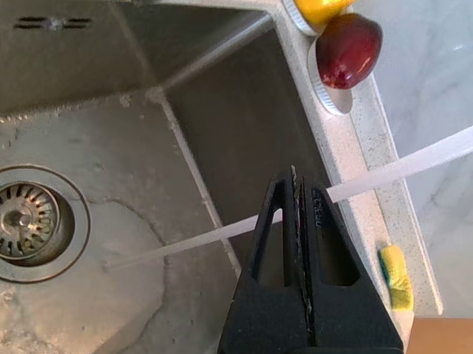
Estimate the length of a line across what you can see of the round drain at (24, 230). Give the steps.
Actual size: about 12.0 cm
Opposite edges: (24, 167), (24, 282)
Size in pixels = 282 - 167 = 115 px
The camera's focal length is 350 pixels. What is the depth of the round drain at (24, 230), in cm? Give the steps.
Depth = focal length * actual size / size in pixels = 350 * 12.0 / 115 = 36.5 cm
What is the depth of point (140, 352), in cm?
42.4
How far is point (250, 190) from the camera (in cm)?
53.6
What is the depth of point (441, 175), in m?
0.522
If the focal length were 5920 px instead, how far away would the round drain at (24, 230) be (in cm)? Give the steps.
Depth = focal length * actual size / size in pixels = 5920 * 12.0 / 115 = 617.7 cm
